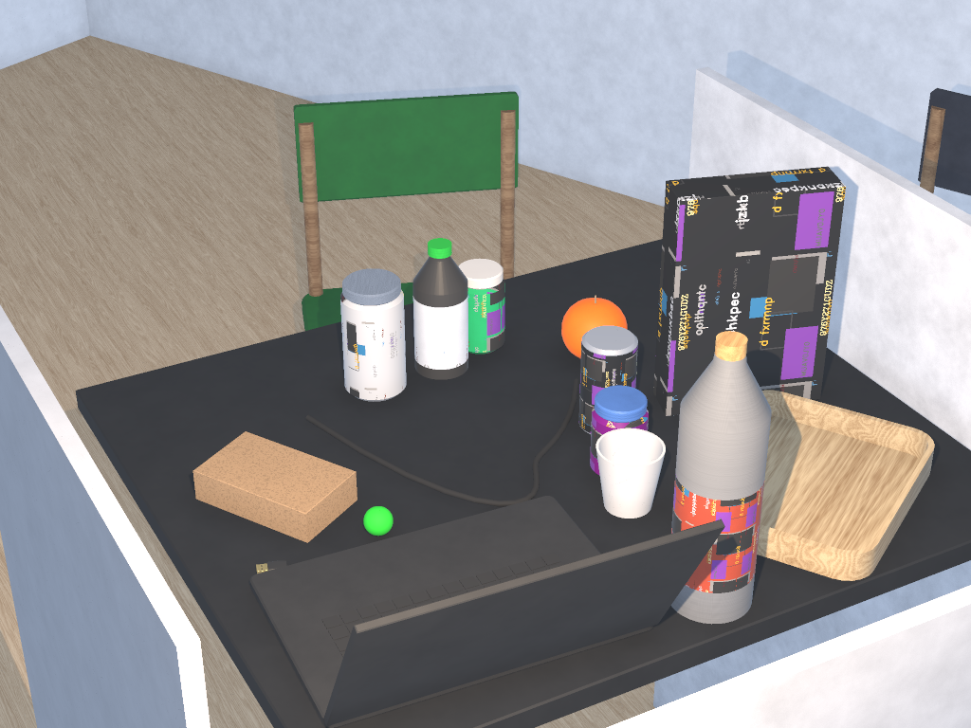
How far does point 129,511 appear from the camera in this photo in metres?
3.466

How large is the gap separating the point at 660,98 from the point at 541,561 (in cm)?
293.0

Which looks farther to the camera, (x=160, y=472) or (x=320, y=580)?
(x=160, y=472)

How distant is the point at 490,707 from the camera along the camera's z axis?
1.613 metres

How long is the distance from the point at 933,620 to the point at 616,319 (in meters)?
0.748

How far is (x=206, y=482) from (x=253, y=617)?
0.212 m

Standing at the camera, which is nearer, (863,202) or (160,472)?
(160,472)

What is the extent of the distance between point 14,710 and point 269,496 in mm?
1351

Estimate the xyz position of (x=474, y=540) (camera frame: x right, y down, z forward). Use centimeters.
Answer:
(-1.2, 19.1, 181.8)

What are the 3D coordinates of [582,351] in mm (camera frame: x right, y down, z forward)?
(114, -15, 1969)

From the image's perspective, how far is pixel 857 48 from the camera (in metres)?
4.128

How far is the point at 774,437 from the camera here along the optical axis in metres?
2.005

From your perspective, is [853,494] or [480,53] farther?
[480,53]

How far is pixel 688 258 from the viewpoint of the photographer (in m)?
1.940

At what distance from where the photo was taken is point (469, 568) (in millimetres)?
1777

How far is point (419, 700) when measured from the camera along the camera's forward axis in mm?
1617

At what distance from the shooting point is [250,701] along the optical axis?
2.980 m
